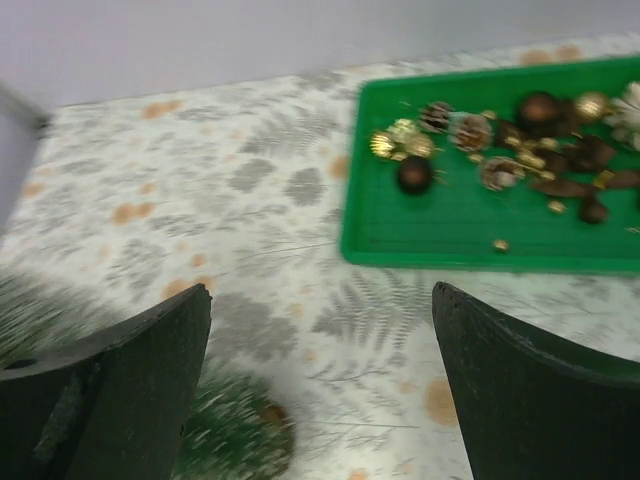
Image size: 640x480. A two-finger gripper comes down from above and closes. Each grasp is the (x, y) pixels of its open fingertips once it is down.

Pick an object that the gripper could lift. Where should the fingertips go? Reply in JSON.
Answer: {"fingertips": [[388, 185], [443, 178]]}

